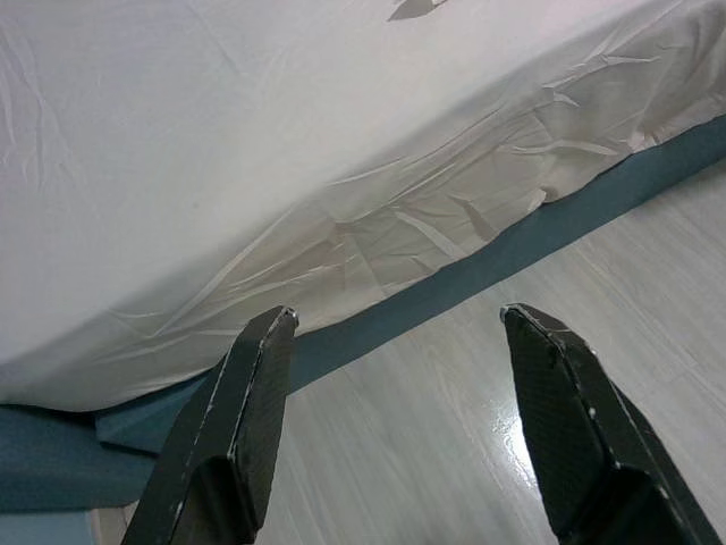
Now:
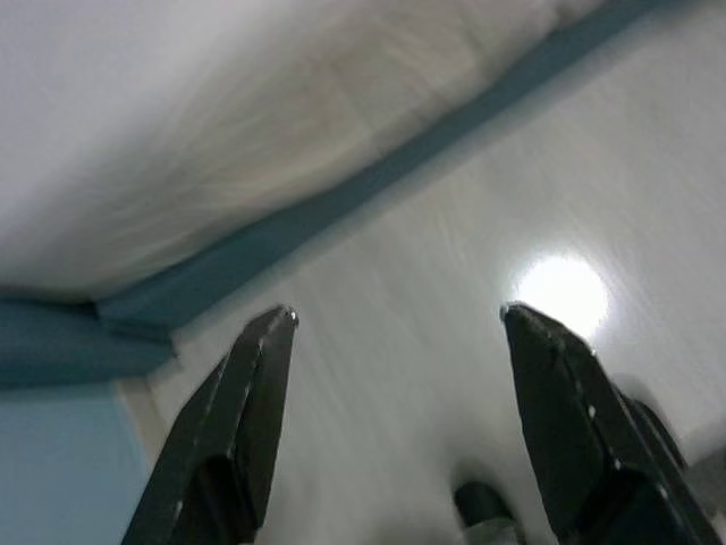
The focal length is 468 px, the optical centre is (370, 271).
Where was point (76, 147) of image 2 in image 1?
[116, 275]
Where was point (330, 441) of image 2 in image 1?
out of view
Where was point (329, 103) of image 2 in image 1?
[345, 254]
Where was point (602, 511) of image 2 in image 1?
on the gripper
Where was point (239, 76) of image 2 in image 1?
[271, 230]
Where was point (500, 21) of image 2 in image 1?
[497, 197]
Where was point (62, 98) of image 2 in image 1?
[113, 232]
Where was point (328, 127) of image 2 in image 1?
[341, 273]
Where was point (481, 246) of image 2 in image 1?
[475, 387]
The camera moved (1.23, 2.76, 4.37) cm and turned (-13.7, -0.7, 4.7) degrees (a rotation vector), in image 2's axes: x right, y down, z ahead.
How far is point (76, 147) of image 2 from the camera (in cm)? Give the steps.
Same point in image 1: (116, 275)
Lens distortion: small
Corrected for the turn = (116, 275) rotated by (13.7, 0.7, -4.7) degrees = (115, 183)
Parallax in x = 115 - 76 = 39 px
Pixels from centre = 115 - 370 = -255 px
Depth = (focal length * move right - pixels from centre * move ahead) / parallax = (468 * 1.23 - (-255) * 4.37) / 39 = (575.64 - (-1114.35)) / 39 = 1689.99 / 39 = 43.3 cm
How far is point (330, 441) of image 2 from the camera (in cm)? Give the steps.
Same point in image 1: out of view, so can't triangulate
Depth: about 72.3 cm
